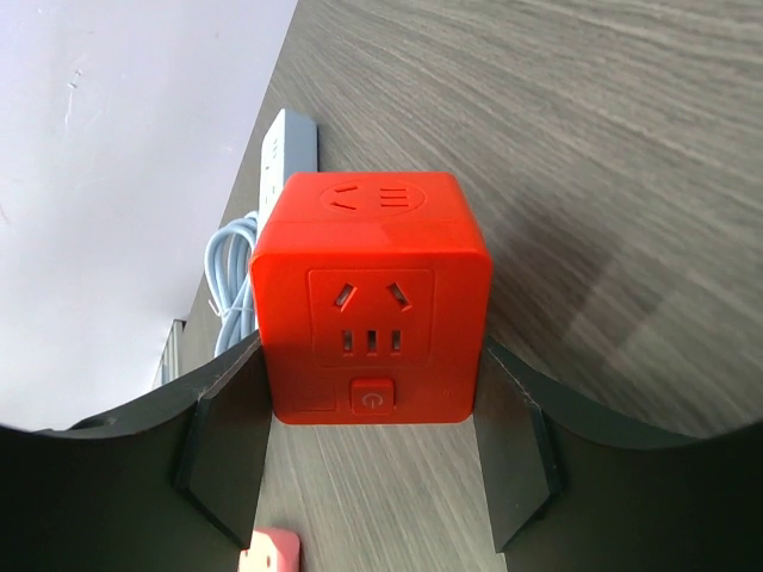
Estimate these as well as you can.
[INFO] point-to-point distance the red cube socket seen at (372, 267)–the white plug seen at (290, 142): 23 cm
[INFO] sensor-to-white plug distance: 32 cm
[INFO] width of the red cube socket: 6 cm
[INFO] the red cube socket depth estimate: 11 cm
